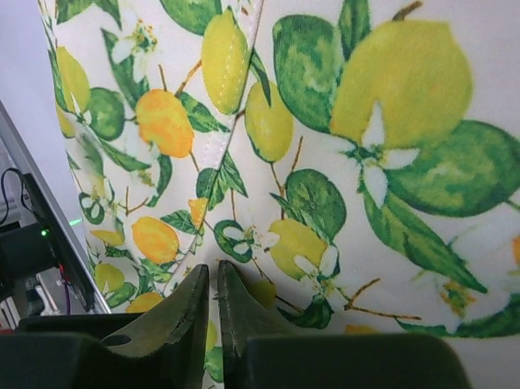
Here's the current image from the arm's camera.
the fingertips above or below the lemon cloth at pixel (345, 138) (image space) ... Below.
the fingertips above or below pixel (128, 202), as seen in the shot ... Below.
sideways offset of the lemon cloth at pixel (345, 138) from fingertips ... 3.2 cm to the right.
